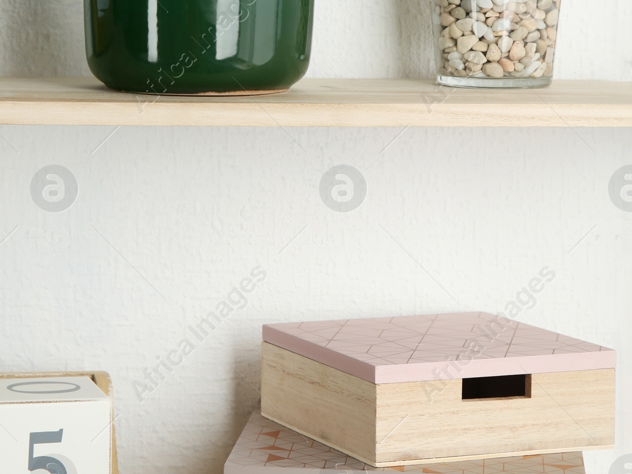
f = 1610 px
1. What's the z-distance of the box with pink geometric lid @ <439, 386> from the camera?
Roughly 80.0 cm
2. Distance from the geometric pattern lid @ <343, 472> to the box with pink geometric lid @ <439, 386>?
Roughly 6.4 cm
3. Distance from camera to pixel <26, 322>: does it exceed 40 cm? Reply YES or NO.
YES
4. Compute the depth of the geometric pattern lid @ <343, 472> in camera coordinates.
Roughly 79.4 cm
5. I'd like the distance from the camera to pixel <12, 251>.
Roughly 89.4 cm
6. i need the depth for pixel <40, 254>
Roughly 89.5 cm
